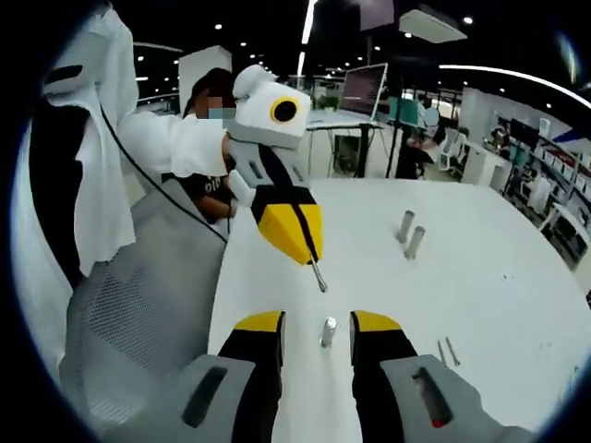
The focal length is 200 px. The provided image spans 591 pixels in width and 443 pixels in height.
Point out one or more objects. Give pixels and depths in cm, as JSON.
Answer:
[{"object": "monitor", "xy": [362, 89], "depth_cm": 62.8}]

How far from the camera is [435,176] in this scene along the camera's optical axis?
89.88 inches

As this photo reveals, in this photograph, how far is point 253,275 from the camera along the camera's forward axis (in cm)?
30.7

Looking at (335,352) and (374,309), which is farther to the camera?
(374,309)

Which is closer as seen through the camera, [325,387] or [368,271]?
[325,387]

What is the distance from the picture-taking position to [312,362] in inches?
7.70

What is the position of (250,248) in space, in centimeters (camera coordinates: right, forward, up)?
(-10.7, 35.8, -4.3)

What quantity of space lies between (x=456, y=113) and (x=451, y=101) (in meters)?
0.394

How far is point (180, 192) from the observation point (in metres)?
0.294

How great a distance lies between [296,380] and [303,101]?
0.299m

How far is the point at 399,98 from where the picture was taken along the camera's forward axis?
136.2cm

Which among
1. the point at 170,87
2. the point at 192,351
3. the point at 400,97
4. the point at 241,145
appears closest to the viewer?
the point at 241,145

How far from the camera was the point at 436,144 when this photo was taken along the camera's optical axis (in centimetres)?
187.3

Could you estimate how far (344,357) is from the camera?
0.651ft

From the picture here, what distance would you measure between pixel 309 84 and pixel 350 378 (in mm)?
5654

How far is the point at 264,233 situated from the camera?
0.481ft

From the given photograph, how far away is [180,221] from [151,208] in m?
0.060

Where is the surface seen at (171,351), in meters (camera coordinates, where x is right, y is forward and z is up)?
(-0.182, 0.173, -0.168)
